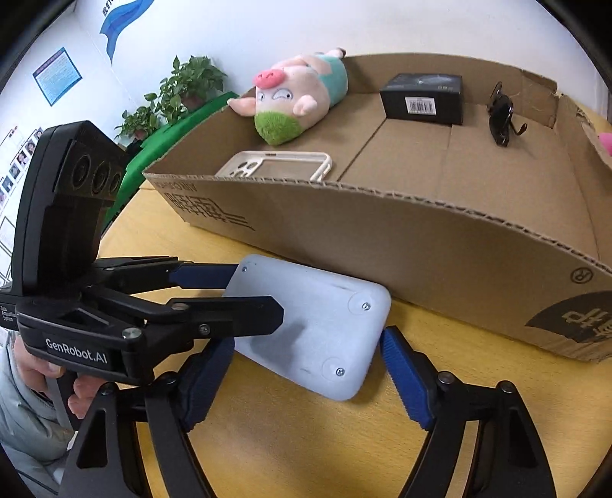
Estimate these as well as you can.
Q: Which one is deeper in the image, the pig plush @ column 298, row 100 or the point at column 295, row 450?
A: the pig plush @ column 298, row 100
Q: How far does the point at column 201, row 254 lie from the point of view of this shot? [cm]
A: 22.6 cm
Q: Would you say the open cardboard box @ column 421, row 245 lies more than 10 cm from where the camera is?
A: nope
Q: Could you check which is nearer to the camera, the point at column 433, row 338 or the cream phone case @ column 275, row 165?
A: the point at column 433, row 338
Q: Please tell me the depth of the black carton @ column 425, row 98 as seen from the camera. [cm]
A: 18.9 cm
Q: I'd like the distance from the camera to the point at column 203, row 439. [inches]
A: 4.8 in
